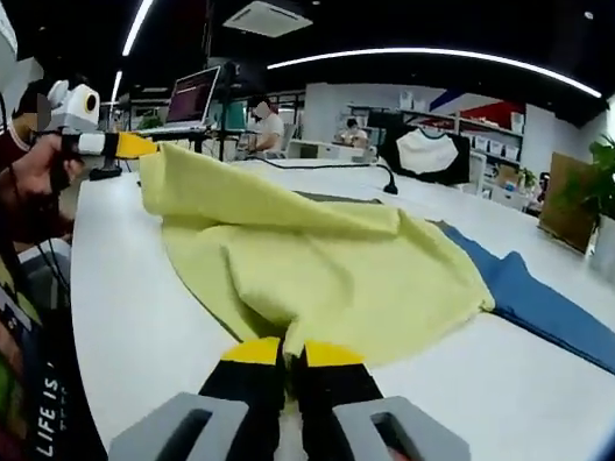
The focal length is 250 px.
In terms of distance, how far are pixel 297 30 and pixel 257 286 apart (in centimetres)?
410.3

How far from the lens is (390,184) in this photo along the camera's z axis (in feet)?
1.82

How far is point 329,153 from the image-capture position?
3.58m

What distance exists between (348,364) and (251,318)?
0.08m

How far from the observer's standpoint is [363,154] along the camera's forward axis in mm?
3982

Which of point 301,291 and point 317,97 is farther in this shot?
point 317,97

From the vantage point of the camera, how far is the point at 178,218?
0.24 meters

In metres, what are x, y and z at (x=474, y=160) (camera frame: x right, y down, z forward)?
(1.516, -0.622, 1.777)

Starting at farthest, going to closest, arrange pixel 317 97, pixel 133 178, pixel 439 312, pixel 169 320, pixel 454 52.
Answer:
pixel 317 97 > pixel 454 52 > pixel 133 178 > pixel 439 312 > pixel 169 320

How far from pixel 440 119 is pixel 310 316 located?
5.52 meters

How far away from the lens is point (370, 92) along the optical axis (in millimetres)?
5193

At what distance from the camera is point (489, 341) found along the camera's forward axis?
0.13 meters

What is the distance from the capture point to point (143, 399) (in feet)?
0.24

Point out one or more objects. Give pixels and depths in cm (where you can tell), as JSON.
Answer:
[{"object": "blue strip", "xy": [551, 310]}, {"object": "yellow garment", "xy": [319, 269], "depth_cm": 19.2}, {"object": "white table", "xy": [143, 321], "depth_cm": 11.9}]

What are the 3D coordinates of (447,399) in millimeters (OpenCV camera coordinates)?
(76, 89, 91)

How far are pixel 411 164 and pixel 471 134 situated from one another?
4183 mm

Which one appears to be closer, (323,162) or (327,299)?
(327,299)

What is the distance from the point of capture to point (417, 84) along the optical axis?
4.37 m
